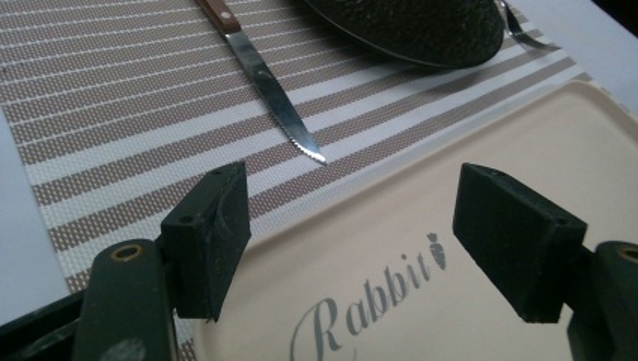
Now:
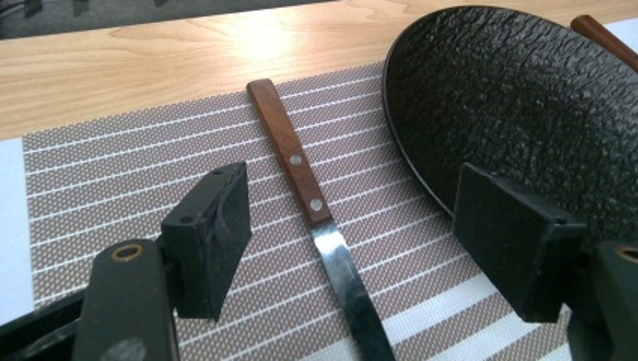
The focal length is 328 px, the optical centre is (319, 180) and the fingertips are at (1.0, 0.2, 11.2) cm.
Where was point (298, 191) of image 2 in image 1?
[211, 10]
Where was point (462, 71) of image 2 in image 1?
out of view
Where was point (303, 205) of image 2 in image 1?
[216, 16]
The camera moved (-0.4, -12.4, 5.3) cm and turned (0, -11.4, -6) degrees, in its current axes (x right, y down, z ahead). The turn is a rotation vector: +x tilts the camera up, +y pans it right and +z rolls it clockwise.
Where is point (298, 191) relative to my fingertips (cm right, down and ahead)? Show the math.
Same point in image 1: (211, 10)
Lens distortion: small
Without the rotation = (211, 10) rotated by (0, 11.4, 6) degrees = (297, 10)
Parallax in y = 10 − 191 = -181 px
Pixels from centre = 10 − 180 = -170 px
Depth = (focal length × move down − pixels from centre × move ahead) / parallax = (328 × (-12.4) − (-170) × 5.3) / (-181) = (-4067.2 − (-901)) / (-181) = -3166.2 / (-181) = 17.5 cm
Right of the camera = (x − centre x) × depth / focal length = (298 − 319) × 17.5 / 328 = -1.1 cm
Down from the camera = (y − centre y) × depth / focal length = (191 − 180) × 17.5 / 328 = 0.6 cm
Offset = (right, down, depth) − fingertips = (-1.1, 0.6, 17.5) − (1.0, 0.2, 11.2) = (-2.1, 0.4, 6.3) cm
Between the fingers? no
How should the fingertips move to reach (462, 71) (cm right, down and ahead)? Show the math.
Same point in image 1: out of view, so can't triangulate
Depth ≈ 22.4 cm
Right of the camera = (x − centre x) × depth / focal length = (462 − 319) × 22.4 / 328 = 9.8 cm
Down from the camera = (y − centre y) × depth / focal length = (71 − 180) × 22.4 / 328 = -7.4 cm
Offset = (right, down, depth) − fingertips = (9.8, -7.4, 22.4) − (1.0, 0.2, 11.2) = (8.8, -7.6, 11.2) cm
Between the fingers? no
